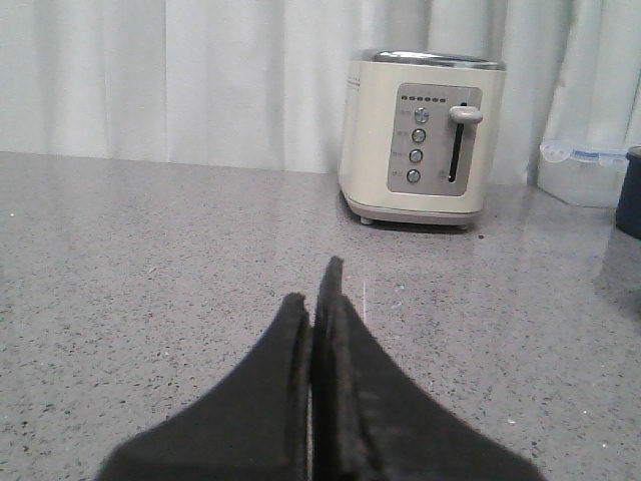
Between point (205, 274) and point (185, 57), the nearer to the camera turns out to be point (205, 274).
The depth of point (319, 146) is 758 millimeters.
The depth of point (263, 145) minus the depth of point (505, 302) comes out to 371 millimeters.
The estimated depth of point (249, 45) from the camera is 703 millimeters.
